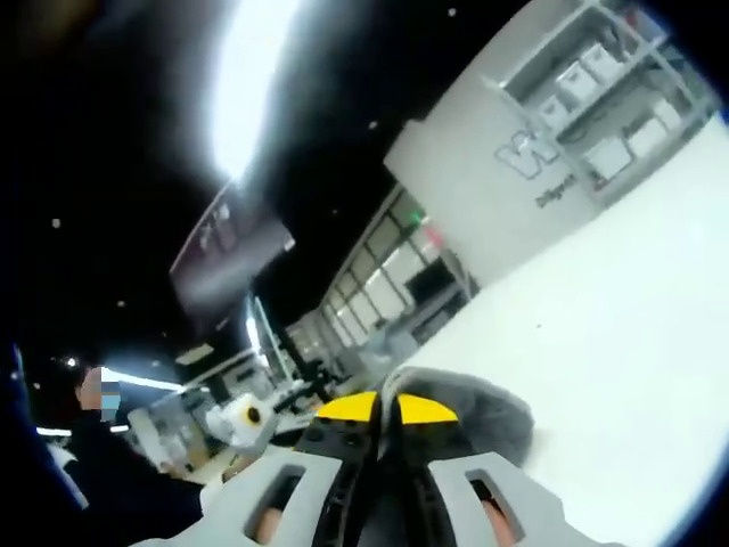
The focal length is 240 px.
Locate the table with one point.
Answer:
(615, 342)

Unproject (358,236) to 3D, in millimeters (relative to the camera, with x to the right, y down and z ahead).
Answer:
(-411, -896, 4552)

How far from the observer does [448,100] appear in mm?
2127

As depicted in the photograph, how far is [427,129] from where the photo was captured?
2444mm

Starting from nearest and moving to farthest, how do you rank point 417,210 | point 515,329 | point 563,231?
point 515,329, point 563,231, point 417,210

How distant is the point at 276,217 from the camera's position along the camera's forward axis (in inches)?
22.63

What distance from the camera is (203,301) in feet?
2.214

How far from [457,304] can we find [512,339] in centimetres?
236.6

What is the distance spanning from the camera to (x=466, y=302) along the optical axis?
8.756 feet

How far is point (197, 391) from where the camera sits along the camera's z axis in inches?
136.03

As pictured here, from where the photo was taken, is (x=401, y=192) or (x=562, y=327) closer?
(x=562, y=327)

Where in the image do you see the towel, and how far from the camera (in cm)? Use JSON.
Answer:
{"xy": [489, 415], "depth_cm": 14.0}

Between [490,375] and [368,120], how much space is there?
8.758 feet

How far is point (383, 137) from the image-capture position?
251.6 cm

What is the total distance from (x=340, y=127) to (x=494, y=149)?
162.6 cm

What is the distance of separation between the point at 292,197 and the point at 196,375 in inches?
160.56

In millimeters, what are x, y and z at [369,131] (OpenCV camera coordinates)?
(-115, -1713, 2341)

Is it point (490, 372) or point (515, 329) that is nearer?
point (490, 372)

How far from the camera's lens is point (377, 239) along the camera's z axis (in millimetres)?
4556
